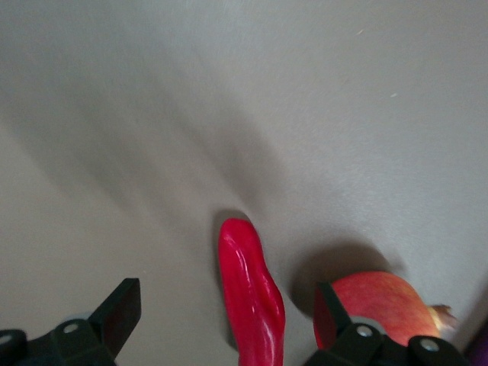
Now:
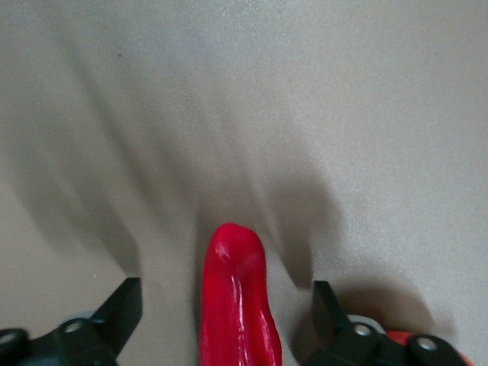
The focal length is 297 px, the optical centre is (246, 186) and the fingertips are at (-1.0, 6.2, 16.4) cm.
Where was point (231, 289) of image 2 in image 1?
[238, 262]
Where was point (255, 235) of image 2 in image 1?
[249, 224]
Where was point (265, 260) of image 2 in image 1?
[259, 239]
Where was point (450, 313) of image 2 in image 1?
[398, 254]
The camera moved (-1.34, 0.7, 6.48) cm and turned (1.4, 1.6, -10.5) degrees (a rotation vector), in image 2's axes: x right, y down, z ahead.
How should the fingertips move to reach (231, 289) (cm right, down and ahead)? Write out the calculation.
In image 1: (238, 262)
Lens distortion: small
With the camera's turn undone = (238, 262) rotated by (-1.4, -1.6, 10.5) degrees = (215, 266)
Disparity in y = 266 - 289 = -23 px
Pixels from centre = 266 - 186 = 80 px
Depth = (focal length · move down - pixels from centre · move ahead) / disparity = (297 · 0.7 - 80 · 6.48) / (-23) = (207.9 - 518.4) / (-23) = -310.5 / (-23) = 13.5 cm
Right of the camera = (x - centre x) · depth / focal length = (231 - 246) · 13.5 / 297 = -0.7 cm
Down from the camera = (y - centre y) · depth / focal length = (289 - 186) · 13.5 / 297 = 4.7 cm
Offset = (right, down, depth) - fingertips = (-0.7, 4.7, 13.5) - (-1.0, 6.2, 16.4) = (0.3, -1.5, -2.9) cm
If I closed now, would that point be between the fingertips? maybe
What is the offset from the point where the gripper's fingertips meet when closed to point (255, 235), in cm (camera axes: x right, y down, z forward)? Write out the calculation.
In image 1: (249, 224)
Lens distortion: small
With the camera's turn undone = (249, 224) rotated by (-1.4, -1.6, 10.5) degrees = (233, 231)
Disparity in x = 233 - 255 = -22 px
Pixels from centre = 233 - 246 = -13 px
Depth = (focal length · move right - pixels from centre · move ahead) / disparity = (297 · (-1.34) - (-13) · 6.48) / (-22) = (-397.98 - (-84.24)) / (-22) = -313.74 / (-22) = 14.3 cm
Right of the camera = (x - centre x) · depth / focal length = (255 - 246) · 14.3 / 297 = 0.4 cm
Down from the camera = (y - centre y) · depth / focal length = (235 - 186) · 14.3 / 297 = 2.4 cm
Offset = (right, down, depth) - fingertips = (0.4, 2.4, 14.3) - (-1.0, 6.2, 16.4) = (1.4, -3.8, -2.1) cm
If I closed now, would that point be between the fingertips? no
